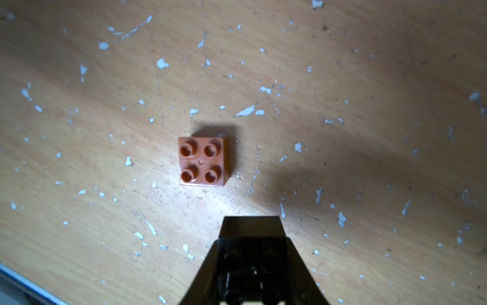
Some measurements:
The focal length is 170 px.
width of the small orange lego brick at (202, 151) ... 3.3 cm
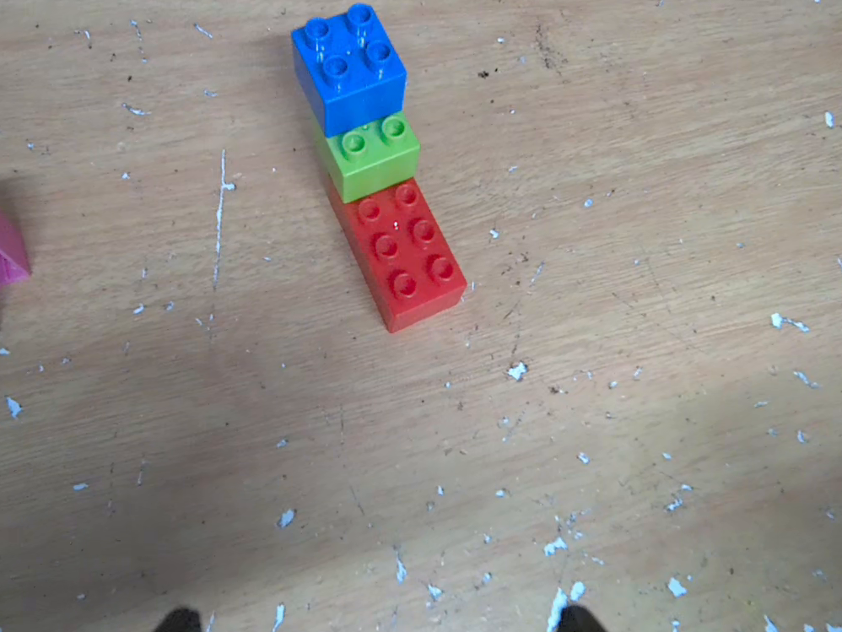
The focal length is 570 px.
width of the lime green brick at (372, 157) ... 2.4 cm
